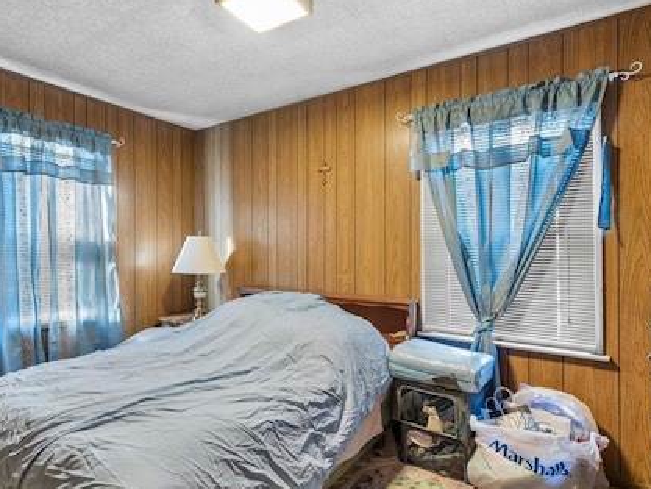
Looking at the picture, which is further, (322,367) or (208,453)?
(322,367)

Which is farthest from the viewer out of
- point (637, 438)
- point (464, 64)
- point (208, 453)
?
point (464, 64)

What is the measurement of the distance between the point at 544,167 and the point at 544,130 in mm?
212

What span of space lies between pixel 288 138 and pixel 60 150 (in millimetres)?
1810

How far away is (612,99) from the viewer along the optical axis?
2.47m

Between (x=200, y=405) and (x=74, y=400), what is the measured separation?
561 millimetres

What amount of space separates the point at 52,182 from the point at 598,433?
3.82 m

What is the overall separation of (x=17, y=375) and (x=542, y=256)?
2.98 metres

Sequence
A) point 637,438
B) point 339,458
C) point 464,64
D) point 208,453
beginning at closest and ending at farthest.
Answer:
point 208,453, point 339,458, point 637,438, point 464,64

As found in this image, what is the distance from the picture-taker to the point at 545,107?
2.55 metres

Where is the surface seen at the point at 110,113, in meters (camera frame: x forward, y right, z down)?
(3.32, -1.87, -1.13)

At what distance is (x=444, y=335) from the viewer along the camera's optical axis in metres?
2.87

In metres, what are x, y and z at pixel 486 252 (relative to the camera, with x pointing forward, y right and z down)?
(2.67, 0.95, 0.05)

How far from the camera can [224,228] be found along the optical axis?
3903 mm

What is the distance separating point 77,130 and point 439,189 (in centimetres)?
272

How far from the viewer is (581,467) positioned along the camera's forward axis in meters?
2.04

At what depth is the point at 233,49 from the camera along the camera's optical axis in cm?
254

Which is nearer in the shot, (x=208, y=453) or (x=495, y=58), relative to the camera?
(x=208, y=453)

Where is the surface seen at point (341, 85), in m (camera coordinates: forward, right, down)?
(3.19, 0.09, -1.21)

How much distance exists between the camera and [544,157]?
100 inches

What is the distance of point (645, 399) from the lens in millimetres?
2383

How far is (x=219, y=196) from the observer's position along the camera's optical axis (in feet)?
12.9

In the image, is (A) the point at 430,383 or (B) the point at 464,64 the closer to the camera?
(A) the point at 430,383
